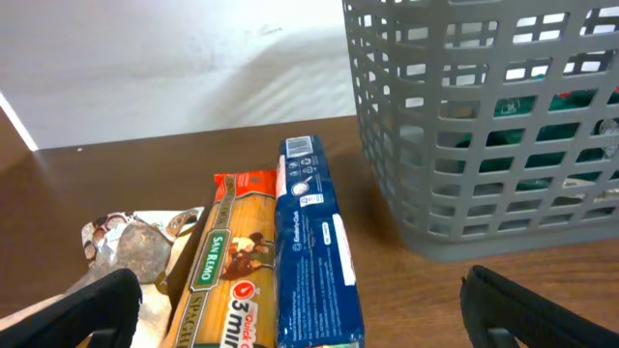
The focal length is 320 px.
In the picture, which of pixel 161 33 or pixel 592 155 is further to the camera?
pixel 161 33

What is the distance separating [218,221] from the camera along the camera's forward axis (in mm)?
346

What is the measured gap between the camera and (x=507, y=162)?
227 mm

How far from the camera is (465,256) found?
30.0cm

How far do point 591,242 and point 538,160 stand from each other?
149 mm

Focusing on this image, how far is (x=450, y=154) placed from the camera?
0.214 meters

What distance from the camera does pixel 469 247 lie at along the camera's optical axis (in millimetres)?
292

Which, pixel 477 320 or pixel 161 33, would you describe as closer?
pixel 477 320

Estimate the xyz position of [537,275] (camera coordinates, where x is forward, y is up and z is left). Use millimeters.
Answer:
(280, -90, -204)

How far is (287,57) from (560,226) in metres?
0.465

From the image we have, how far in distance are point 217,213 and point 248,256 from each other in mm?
84

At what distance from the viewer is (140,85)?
0.579m

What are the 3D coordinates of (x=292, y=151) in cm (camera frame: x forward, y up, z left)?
(37.0, 2.8, 2.2)

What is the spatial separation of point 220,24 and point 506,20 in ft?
1.578

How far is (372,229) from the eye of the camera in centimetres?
35.1

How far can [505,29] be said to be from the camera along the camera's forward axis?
0.535 ft

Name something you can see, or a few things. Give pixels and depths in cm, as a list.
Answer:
- spaghetti packet (227, 281): 27.5 cm
- grey lattice wall (484, 127): 19.7 cm

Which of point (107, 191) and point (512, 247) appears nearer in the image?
point (512, 247)
